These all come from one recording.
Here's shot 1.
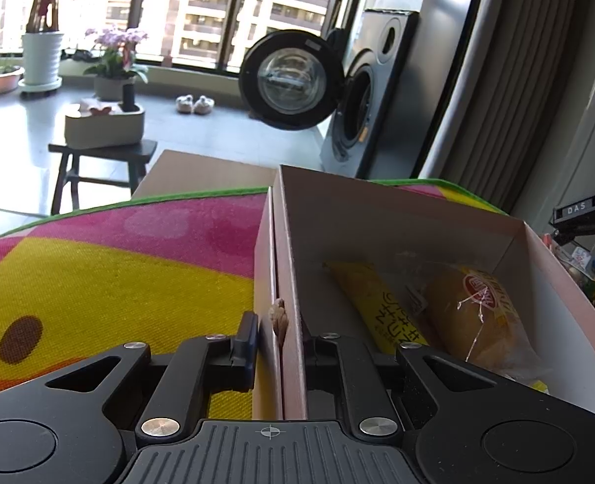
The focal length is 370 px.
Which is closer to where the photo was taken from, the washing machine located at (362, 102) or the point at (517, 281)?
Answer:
point at (517, 281)
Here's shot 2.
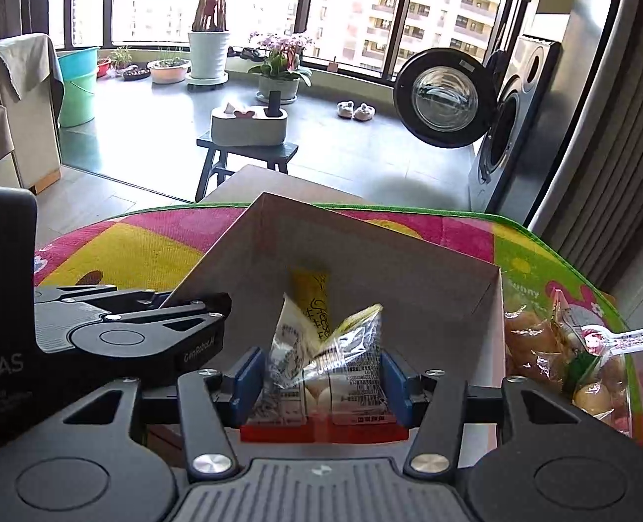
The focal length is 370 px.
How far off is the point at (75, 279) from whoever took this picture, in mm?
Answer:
276
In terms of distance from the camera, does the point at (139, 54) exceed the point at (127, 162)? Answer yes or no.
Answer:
yes
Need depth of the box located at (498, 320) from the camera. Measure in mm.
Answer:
227
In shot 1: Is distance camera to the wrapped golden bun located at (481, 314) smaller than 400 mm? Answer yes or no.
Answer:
yes
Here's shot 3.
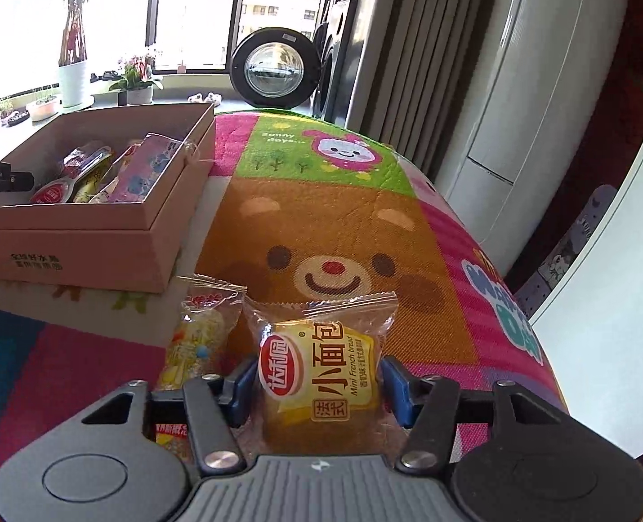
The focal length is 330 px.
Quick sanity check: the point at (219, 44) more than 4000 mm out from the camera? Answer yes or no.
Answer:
no
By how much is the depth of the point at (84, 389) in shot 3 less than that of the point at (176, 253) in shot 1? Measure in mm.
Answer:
79
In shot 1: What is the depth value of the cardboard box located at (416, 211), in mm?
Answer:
230
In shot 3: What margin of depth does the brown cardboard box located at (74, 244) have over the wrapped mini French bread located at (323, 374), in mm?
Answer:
56
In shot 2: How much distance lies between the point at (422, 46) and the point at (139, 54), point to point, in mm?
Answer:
2414
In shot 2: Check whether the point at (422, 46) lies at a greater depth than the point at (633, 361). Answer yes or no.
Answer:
yes
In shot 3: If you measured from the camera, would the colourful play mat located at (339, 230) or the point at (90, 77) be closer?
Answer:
colourful play mat located at (339, 230)
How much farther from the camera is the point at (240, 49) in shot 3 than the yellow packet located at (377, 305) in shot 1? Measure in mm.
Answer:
1343
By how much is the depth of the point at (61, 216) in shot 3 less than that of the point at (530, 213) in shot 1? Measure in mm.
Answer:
692
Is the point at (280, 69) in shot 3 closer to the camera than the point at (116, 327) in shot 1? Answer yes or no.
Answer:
no
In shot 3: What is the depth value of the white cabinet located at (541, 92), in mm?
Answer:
573
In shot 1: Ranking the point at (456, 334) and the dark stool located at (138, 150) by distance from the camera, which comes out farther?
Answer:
dark stool located at (138, 150)
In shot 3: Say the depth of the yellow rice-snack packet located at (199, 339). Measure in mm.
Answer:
161
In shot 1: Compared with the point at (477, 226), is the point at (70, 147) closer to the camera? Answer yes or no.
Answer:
no
